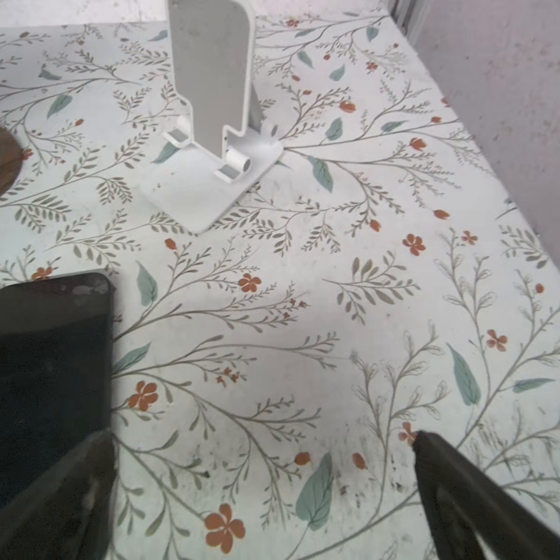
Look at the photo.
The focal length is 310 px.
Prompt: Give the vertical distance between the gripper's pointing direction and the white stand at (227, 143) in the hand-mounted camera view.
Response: 65 mm up

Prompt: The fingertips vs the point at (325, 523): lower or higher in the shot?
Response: Higher

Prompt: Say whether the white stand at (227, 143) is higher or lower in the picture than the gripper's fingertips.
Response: Higher

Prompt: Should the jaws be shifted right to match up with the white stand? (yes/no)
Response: No

